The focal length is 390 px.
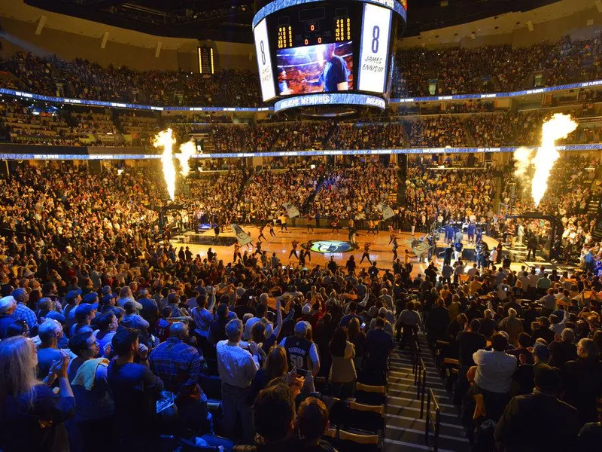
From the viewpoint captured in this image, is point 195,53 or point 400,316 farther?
point 195,53

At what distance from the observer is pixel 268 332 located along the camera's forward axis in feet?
17.0

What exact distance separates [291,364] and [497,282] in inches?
394

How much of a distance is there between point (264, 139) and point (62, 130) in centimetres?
1569

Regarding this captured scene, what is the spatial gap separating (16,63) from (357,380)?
101 ft

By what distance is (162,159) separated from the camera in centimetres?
3344

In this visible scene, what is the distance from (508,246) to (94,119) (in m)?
30.9

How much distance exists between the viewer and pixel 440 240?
23719mm

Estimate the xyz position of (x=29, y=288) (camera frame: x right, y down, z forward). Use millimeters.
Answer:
(-5789, 1341, 8289)

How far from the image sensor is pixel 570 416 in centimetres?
295

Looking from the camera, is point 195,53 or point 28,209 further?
point 195,53

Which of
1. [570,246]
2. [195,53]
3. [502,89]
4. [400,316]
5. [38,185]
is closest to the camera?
[400,316]

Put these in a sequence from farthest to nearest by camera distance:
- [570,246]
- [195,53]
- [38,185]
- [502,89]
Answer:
[195,53], [502,89], [38,185], [570,246]

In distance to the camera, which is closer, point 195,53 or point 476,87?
point 476,87

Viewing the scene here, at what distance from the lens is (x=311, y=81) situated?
54.7 feet

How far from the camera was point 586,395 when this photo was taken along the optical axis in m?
3.94

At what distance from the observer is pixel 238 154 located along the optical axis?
33812mm

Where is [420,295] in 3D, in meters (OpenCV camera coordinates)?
(3.64, 2.12, 11.85)

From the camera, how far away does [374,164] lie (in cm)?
3325

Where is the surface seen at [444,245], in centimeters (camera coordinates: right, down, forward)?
(828, 111, 2244)

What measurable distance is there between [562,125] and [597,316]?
2438 centimetres

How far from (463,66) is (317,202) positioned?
57.0 ft

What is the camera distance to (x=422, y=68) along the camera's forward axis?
34.0m
